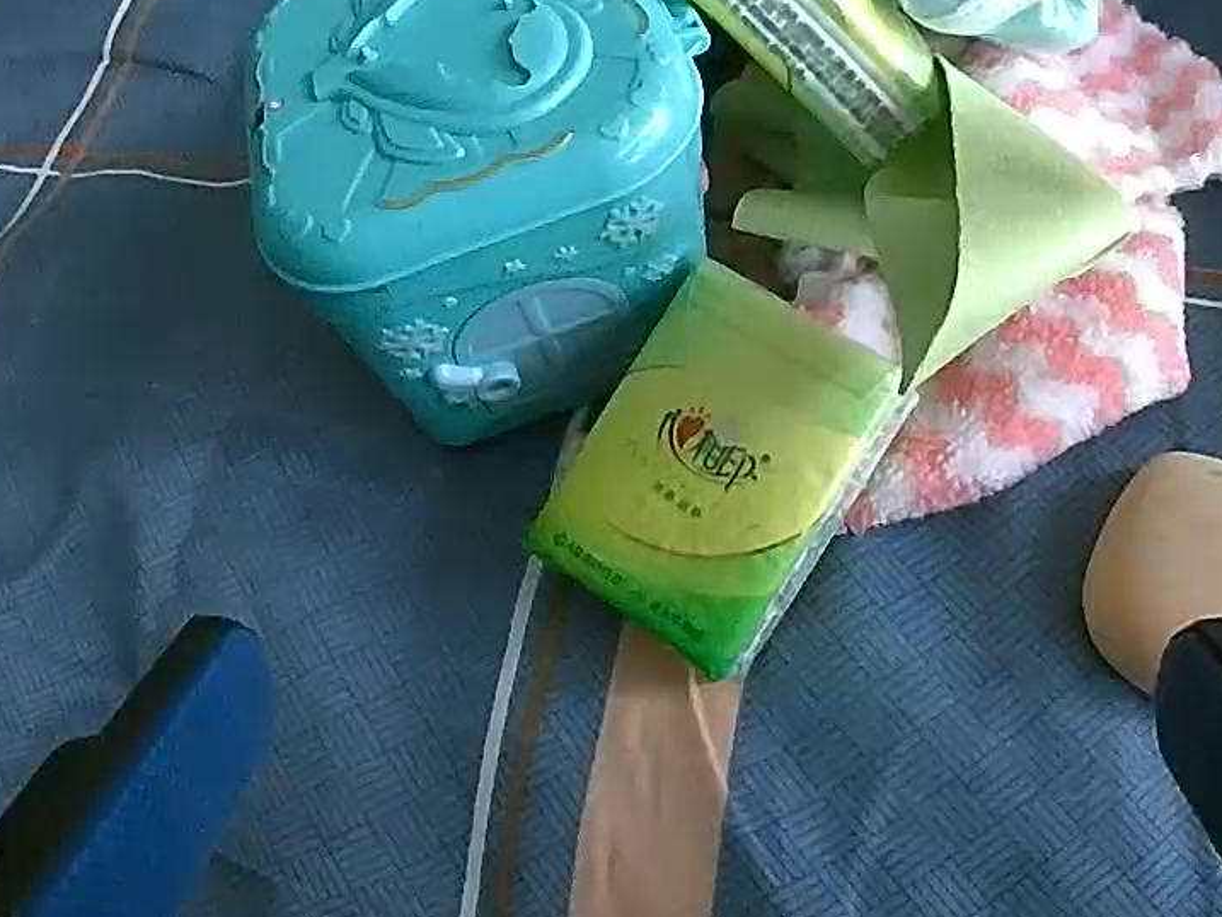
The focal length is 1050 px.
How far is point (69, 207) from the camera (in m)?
0.276
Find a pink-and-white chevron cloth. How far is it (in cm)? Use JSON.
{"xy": [1134, 104], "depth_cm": 24.7}
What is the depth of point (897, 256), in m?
0.180
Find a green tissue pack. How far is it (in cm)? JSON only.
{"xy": [708, 490], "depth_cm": 18.0}
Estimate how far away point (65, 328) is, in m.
0.251
